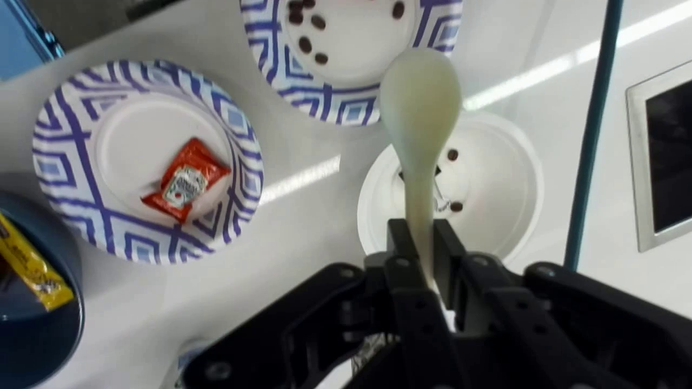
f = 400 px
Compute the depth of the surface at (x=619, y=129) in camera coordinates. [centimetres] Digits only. 36.1
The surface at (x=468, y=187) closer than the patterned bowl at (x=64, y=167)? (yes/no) No.
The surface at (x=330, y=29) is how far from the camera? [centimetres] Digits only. 29.8
